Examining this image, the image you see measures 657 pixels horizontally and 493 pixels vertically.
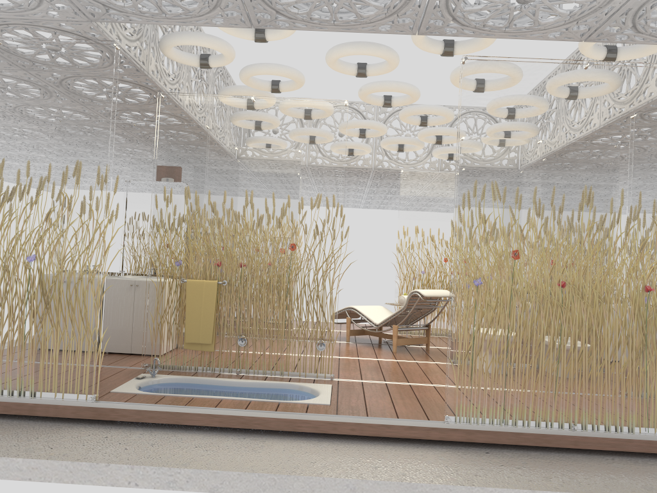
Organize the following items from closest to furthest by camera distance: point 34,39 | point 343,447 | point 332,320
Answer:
point 343,447 → point 34,39 → point 332,320

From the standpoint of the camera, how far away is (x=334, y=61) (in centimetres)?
545

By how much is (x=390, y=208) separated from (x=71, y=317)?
45.7ft

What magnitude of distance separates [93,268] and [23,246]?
54 centimetres

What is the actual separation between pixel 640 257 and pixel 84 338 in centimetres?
397

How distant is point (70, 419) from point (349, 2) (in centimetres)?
355

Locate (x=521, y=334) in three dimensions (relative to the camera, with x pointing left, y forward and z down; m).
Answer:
(-1.35, 3.98, 0.61)

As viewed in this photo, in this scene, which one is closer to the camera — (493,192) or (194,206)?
(493,192)

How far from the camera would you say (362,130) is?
8575mm

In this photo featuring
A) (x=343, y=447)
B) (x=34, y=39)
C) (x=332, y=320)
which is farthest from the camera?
(x=332, y=320)

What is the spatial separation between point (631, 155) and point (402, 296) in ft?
11.7

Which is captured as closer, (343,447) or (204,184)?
(343,447)

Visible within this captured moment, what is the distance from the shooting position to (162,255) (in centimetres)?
532

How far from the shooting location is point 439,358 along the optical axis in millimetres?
6832

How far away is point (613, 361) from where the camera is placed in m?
3.96

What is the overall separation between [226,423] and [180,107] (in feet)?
9.71

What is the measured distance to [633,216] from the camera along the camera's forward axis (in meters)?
3.99

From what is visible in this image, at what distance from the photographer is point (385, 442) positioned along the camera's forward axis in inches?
159

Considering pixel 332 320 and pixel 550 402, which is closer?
pixel 550 402

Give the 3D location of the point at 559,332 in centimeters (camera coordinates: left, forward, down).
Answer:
(-161, 398, 60)

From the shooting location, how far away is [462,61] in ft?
13.3

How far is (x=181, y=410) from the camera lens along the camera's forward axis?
4.05m

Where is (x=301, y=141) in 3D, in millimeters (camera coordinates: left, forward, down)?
(255, 5318, -981)
